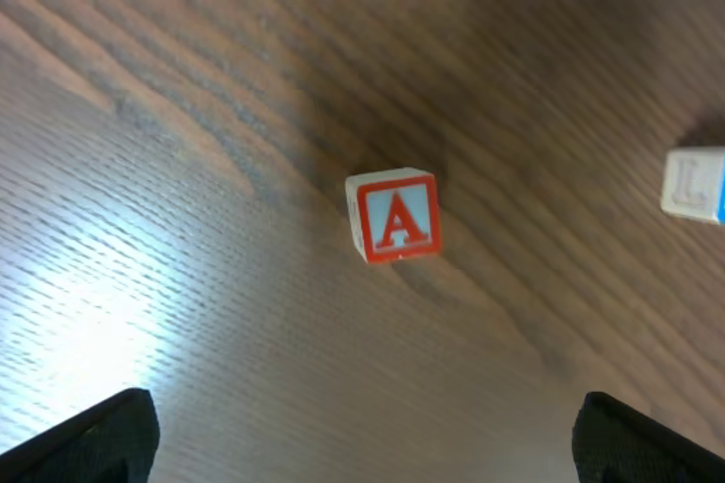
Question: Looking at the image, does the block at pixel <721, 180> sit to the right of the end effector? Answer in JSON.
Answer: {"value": true}

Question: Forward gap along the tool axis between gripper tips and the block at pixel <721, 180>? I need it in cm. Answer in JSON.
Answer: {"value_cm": 11.1}

